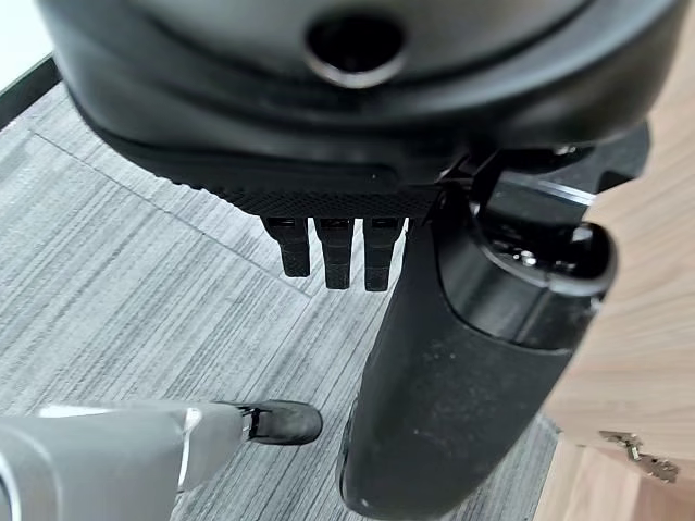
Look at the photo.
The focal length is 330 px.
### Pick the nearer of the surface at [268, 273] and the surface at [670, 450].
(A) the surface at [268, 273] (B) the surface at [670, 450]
(B) the surface at [670, 450]

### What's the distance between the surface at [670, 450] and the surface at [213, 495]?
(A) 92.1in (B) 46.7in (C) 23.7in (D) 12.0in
(C) 23.7in

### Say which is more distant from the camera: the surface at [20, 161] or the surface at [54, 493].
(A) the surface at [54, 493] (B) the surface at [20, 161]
(B) the surface at [20, 161]

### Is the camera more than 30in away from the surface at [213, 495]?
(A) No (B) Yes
(A) No

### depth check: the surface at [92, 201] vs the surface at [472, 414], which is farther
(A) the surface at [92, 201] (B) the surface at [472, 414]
(A) the surface at [92, 201]

